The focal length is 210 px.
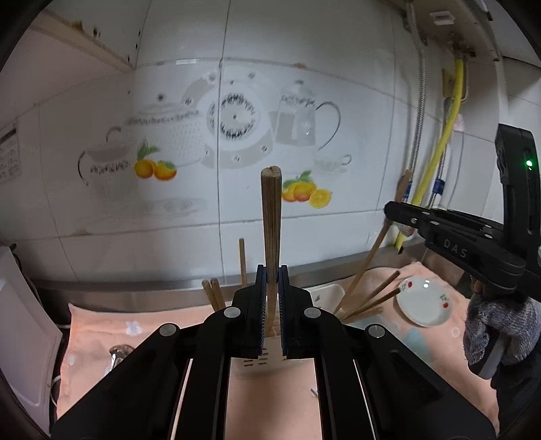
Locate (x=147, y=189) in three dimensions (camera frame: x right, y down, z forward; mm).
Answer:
(-183, -43, 265)

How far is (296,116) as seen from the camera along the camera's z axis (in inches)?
11.30

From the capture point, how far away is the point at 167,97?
0.219 metres

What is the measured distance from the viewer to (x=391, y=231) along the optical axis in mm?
478

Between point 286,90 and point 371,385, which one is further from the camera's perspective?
point 286,90

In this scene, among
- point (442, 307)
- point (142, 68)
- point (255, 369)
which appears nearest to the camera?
point (142, 68)

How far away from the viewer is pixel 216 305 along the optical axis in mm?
183

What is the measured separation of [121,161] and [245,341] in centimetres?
29.5

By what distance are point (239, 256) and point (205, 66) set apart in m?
0.313

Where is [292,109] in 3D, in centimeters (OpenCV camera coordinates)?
(3.0, -16.3, 28.1)

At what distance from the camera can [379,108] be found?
12.51 inches

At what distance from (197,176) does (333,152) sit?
0.223 m

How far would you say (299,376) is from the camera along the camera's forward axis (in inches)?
11.56

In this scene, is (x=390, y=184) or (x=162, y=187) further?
(x=390, y=184)

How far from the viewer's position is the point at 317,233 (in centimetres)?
39.9

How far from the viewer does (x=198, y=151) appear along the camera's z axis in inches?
10.55

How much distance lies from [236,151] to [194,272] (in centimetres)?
22.5

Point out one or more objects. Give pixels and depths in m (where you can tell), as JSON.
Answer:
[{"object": "peach towel", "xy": [91, 331]}, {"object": "small white dish", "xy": [424, 304], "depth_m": 0.420}, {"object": "wooden chopstick", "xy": [271, 216]}]
